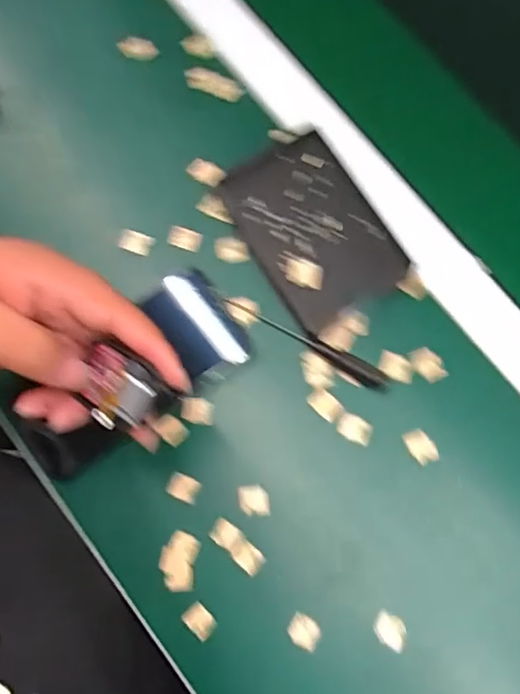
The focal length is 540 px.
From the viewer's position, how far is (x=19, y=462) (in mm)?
378

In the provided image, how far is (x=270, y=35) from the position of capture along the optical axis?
46.2cm

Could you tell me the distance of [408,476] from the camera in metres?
0.39

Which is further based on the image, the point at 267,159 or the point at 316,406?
the point at 267,159

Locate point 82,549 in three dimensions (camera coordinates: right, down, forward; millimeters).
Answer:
(-119, 138, 363)

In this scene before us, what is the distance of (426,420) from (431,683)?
0.20m

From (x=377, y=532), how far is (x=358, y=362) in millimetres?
134

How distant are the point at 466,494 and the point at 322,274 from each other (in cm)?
19.3

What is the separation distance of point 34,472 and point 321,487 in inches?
8.06

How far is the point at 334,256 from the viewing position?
399 mm

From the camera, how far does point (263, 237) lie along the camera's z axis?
408 millimetres

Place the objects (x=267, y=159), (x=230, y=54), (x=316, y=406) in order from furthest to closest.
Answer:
(x=230, y=54)
(x=267, y=159)
(x=316, y=406)

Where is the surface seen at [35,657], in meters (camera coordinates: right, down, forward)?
(-0.115, 0.161, 0.274)

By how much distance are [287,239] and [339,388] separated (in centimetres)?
11.4

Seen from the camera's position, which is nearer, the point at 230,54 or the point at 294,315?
the point at 294,315

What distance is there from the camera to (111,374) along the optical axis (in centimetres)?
27.7

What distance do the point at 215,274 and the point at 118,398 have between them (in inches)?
6.28

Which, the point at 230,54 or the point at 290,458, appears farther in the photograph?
the point at 230,54

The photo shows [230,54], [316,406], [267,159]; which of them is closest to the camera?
[316,406]

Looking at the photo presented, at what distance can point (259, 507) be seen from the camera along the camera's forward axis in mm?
363

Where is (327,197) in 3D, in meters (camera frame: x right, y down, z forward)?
(0.052, -0.107, 0.410)

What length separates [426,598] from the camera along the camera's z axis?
39.5 centimetres

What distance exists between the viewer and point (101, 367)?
0.909ft
